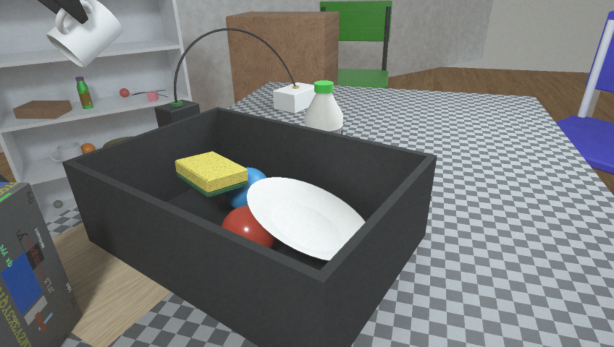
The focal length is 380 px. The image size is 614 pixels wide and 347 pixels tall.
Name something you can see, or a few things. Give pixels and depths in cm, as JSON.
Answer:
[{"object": "mug", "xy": [85, 33], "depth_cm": 57.7}, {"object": "sponge", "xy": [211, 173], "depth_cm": 49.1}, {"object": "plate", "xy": [303, 215], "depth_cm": 48.5}]

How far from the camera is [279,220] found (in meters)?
0.453

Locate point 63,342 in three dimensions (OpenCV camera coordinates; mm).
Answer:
(-240, 166, 373)

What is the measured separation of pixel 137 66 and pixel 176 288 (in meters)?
1.702

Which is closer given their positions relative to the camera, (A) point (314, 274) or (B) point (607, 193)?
(A) point (314, 274)

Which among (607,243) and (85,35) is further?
(85,35)

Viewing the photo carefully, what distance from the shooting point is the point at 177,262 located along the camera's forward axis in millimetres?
394

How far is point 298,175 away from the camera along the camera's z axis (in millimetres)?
597

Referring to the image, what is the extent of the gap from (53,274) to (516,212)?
0.590 m

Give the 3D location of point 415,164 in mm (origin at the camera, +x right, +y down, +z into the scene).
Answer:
(135, -11, 474)

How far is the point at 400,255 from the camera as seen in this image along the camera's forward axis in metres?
0.436

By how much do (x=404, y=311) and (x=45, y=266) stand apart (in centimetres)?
35.2

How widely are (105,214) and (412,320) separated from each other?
0.369 metres

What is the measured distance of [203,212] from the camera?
575 millimetres

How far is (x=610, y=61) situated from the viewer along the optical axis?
139.5cm

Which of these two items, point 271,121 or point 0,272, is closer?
point 0,272

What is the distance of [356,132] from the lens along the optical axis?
2.837ft

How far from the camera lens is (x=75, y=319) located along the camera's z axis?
39.1 centimetres
